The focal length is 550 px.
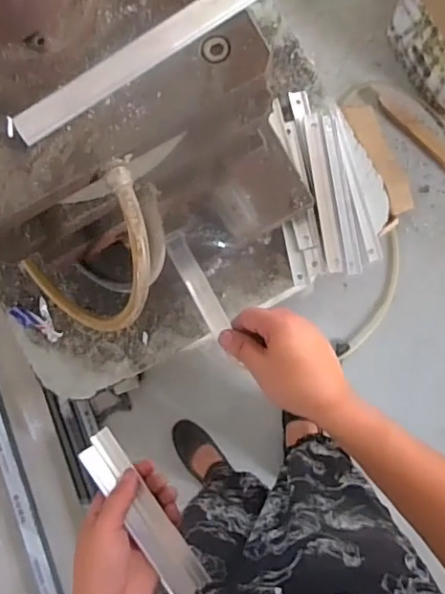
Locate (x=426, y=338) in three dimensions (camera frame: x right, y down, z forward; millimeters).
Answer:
(530, 107, 1429)

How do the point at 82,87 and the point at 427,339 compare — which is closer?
the point at 82,87

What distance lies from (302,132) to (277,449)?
1.06 meters

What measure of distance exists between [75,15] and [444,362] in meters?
1.34

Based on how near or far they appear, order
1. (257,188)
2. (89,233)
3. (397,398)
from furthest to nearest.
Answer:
(397,398) > (257,188) > (89,233)

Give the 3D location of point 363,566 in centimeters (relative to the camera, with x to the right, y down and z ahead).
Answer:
(13.7, 26.3, 54.2)

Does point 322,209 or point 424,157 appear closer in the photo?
point 322,209

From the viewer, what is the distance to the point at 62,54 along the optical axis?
0.31m

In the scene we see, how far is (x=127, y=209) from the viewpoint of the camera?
0.31m

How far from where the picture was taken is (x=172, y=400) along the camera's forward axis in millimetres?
1456

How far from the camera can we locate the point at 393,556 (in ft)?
1.89

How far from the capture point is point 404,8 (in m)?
1.35

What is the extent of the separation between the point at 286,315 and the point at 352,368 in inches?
39.21

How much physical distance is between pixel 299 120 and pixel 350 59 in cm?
107.0

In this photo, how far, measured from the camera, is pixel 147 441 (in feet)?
4.73

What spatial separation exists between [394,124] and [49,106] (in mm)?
1309

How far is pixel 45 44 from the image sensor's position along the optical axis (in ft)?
1.00

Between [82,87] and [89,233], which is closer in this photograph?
[82,87]

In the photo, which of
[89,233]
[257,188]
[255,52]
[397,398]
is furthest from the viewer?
[397,398]

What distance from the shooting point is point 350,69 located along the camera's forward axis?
4.871 ft

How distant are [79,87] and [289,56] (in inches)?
13.40

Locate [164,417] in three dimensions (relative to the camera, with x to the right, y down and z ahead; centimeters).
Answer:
(-15.4, 31.8, 145.3)

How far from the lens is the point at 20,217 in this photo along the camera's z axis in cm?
32.0
